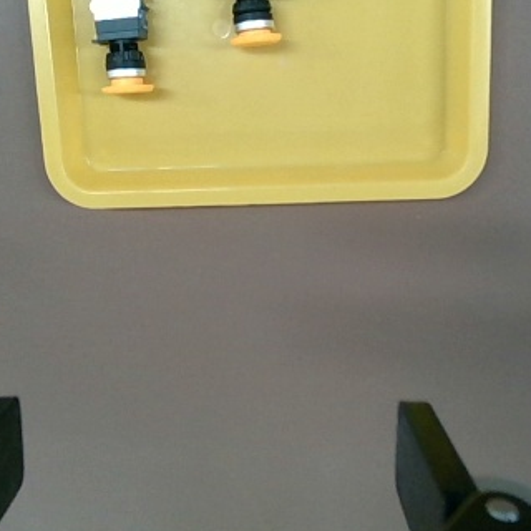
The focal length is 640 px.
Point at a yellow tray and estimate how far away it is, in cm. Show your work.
Position in the image: (365, 108)
Edge pixels: (32, 20), (490, 6)
Size in the image = √((490 - 32)² + (20 - 6)²) = 458 px
True size ≈ 33.5 cm
Distance from the camera = focal length · true size / size in the image = 640 · 33.5 / 458 = 46.8 cm
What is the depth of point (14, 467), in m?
0.147
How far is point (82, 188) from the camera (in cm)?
50.1
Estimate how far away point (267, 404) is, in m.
0.551
